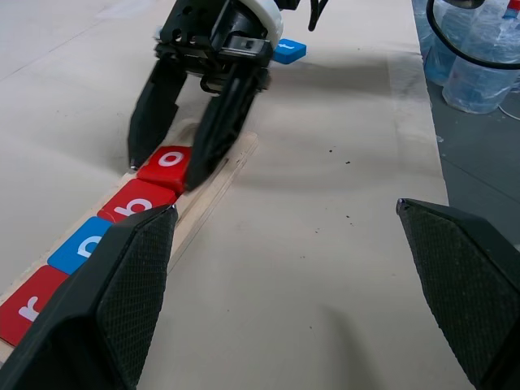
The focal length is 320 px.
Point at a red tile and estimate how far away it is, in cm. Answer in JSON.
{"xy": [140, 195], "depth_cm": 17.1}
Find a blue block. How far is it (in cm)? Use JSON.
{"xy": [73, 253], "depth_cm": 14.5}
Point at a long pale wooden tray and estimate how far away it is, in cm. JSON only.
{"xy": [196, 205], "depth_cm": 17.6}
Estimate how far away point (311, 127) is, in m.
0.230
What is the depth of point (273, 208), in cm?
17.7
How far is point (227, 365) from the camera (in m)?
0.121
